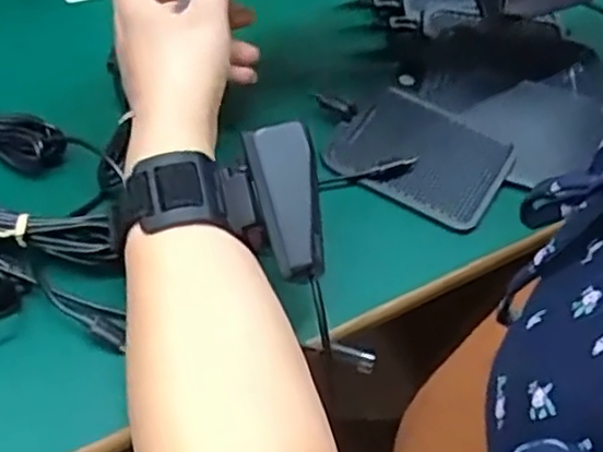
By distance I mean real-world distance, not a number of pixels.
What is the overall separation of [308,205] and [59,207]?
0.535 ft

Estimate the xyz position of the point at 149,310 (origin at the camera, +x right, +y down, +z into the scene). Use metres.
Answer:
(-0.062, 0.035, 0.310)

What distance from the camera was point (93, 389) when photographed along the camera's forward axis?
362 mm

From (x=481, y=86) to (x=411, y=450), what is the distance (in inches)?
9.13

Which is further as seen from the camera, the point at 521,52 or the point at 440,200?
the point at 521,52

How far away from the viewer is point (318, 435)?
0.286 metres

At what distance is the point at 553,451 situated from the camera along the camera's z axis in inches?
7.43

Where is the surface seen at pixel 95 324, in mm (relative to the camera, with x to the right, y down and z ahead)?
(-94, 45, 346)

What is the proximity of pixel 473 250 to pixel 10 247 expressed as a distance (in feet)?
0.852

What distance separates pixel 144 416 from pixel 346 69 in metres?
0.295

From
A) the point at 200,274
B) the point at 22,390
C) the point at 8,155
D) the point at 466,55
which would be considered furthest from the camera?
the point at 466,55

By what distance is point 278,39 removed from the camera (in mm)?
521

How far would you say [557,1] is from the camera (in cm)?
44.4

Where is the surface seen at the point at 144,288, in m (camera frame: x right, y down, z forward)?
(-0.065, 0.026, 0.314)

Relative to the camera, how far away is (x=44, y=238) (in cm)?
36.5

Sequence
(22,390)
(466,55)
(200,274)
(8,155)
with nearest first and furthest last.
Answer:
(200,274) < (22,390) < (8,155) < (466,55)

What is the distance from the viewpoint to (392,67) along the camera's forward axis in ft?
1.693

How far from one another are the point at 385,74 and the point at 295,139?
0.603ft

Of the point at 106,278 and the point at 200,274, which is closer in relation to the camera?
the point at 200,274

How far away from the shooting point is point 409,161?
44.2 cm

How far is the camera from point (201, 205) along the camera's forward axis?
1.052 ft

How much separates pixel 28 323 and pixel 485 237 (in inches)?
10.19

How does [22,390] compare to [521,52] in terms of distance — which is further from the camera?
[521,52]
